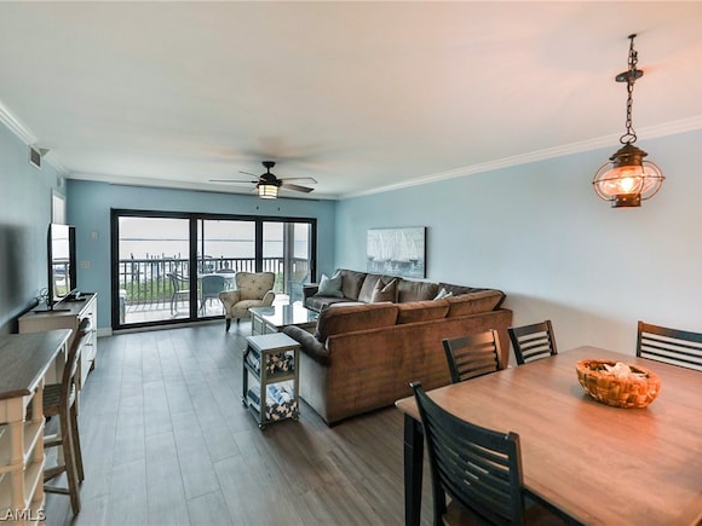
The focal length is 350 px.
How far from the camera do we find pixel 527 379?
6.36 ft

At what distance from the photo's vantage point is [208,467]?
238cm

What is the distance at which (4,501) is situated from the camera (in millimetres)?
1512

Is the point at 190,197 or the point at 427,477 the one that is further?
the point at 190,197

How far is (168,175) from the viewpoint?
5.49 meters

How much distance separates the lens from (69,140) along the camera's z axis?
11.8ft

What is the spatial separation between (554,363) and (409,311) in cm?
131

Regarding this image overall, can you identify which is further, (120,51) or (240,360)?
(240,360)

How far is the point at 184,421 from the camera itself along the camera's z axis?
2980 millimetres

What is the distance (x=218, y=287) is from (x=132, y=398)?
11.2ft

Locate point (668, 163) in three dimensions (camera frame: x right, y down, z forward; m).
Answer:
(2.71, -0.85, 3.06)

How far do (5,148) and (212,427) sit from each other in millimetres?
2835

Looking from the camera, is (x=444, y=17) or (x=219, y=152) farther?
(x=219, y=152)

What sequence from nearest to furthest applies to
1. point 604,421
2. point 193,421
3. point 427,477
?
point 604,421, point 427,477, point 193,421

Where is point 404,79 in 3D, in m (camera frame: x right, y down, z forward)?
(0.33, -1.13, 2.18)

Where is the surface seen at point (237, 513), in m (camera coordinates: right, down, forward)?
(-0.64, 1.41, 1.98)

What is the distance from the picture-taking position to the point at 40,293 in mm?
3810

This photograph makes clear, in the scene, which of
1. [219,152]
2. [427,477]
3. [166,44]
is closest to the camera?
[166,44]

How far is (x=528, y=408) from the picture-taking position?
5.25 ft

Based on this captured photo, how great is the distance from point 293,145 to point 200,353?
3.02 m

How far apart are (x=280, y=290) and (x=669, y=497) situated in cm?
699

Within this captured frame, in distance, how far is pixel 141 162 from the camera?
4.60 meters

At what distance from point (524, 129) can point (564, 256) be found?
145 cm
